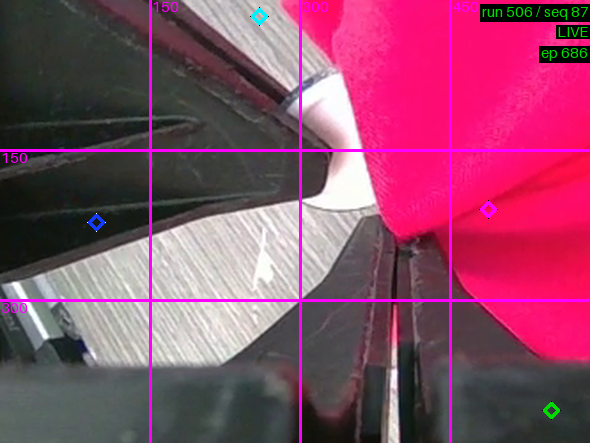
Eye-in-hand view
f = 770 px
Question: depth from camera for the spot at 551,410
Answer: 33 mm

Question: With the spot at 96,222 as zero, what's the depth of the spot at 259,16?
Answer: 147 mm

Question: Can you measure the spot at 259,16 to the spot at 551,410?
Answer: 292 mm

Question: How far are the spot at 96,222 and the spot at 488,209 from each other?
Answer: 79 mm

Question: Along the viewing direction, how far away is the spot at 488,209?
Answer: 149 mm

